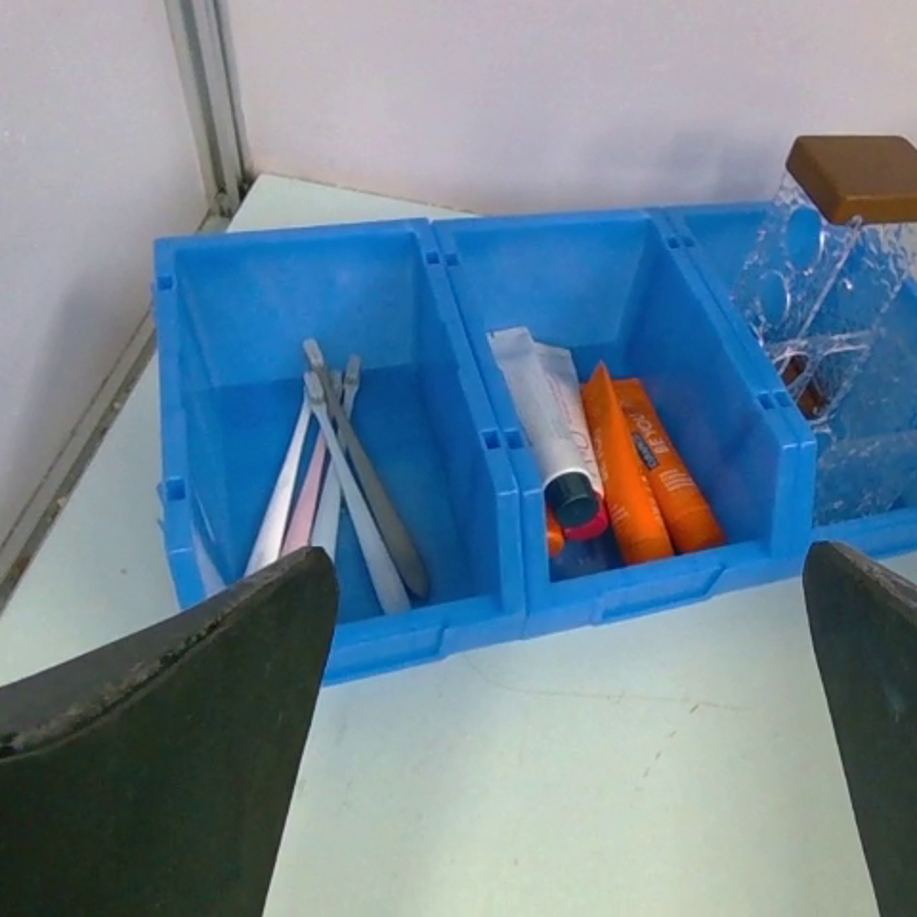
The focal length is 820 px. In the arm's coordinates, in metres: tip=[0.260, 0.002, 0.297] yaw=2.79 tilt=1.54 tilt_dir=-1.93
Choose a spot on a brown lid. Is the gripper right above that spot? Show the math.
Brown lid: at (870, 180)
Going straight down, the gripper lands at: (479, 894)
Offset right in the image ≈ 0.180 m
Offset up in the image ≈ 0.315 m
Image right, in the arm's axes = (cos(yaw), sin(yaw)) = (cos(2.79), sin(2.79)) = (-0.939, 0.344)
Image up, in the arm's axes = (-sin(yaw), cos(yaw)) = (-0.344, -0.939)
Move = offset right × image right + offset up × image up = 0.180 × (-0.939, 0.344) + 0.315 × (-0.344, -0.939) = (-0.277, -0.234) m
Target = tip + move = (0.260, 0.002) + (-0.277, -0.234) = (-0.017, -0.232) m
Distance to move = √((-0.277)² + (-0.234)²) = 0.363 m
Lined up (within 0.02 m)? 0.363 ≥ 0.02, so no
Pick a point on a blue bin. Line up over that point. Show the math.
Blue bin: at (577, 276)
Going straight down, the gripper lands at: (479, 894)
Offset right in the image ≈ 0.039 m
Offset up in the image ≈ 0.364 m
Image right, in the arm's axes = (cos(yaw), sin(yaw)) = (cos(2.79), sin(2.79)) = (-0.939, 0.344)
Image up, in the arm's axes = (-sin(yaw), cos(yaw)) = (-0.344, -0.939)
Move = offset right × image right + offset up × image up = 0.039 × (-0.939, 0.344) + 0.364 × (-0.344, -0.939) = (-0.162, -0.328) m
Target = tip + move = (0.260, 0.002) + (-0.162, -0.328) = (0.098, -0.326) m
Distance to move = √((-0.162)² + (-0.328)²) = 0.366 m
Lined up to begin with (within 0.02 m)? 0.366 ≥ 0.02, so no
